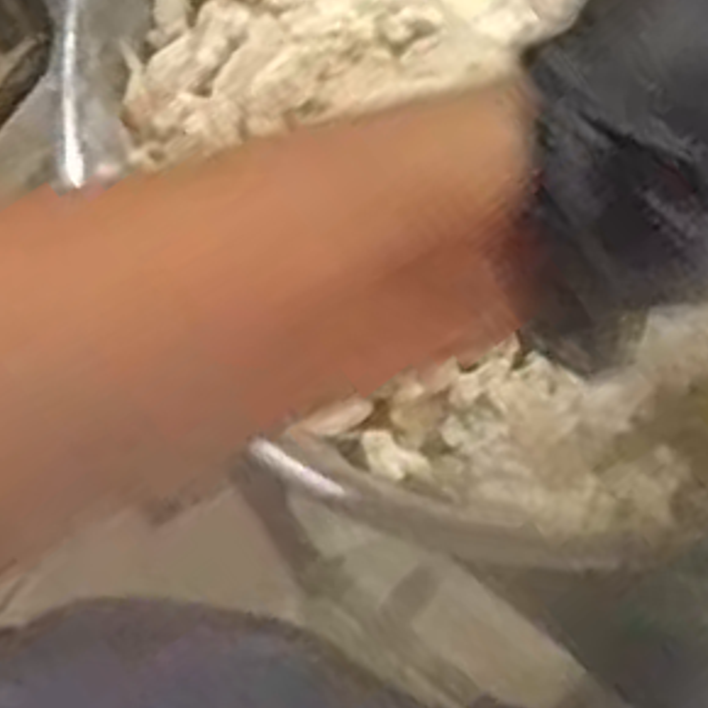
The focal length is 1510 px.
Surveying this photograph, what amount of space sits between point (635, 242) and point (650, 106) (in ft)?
0.10

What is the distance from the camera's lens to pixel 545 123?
0.29m

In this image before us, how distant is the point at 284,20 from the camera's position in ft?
1.57

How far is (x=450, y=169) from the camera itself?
293 millimetres

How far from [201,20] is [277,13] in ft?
0.08

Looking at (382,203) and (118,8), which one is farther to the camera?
(118,8)

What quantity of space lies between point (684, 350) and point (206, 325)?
0.540ft

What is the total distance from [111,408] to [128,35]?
0.21 m

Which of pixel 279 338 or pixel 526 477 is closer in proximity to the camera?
pixel 279 338

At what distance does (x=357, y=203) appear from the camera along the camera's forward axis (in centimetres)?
29.5

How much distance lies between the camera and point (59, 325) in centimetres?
30.2

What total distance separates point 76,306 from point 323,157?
5.6 cm

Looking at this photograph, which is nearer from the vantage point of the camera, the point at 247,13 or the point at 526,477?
the point at 526,477

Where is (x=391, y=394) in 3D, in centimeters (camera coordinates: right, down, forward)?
(1.1, 1.1, 43.6)

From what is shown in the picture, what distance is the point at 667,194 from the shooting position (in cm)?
29.3

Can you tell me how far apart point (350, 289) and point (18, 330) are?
64 millimetres

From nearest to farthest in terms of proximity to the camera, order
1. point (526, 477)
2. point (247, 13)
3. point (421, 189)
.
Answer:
point (421, 189)
point (526, 477)
point (247, 13)

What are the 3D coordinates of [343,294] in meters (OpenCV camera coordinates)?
(-0.002, -0.012, 0.299)

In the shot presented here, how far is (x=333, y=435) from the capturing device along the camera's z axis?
0.44 metres

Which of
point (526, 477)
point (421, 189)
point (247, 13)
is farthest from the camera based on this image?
point (247, 13)

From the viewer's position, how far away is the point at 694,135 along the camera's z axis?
0.929 ft

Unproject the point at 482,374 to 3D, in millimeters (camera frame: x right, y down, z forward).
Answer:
(37, 6, 430)

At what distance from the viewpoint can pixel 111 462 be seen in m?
0.31
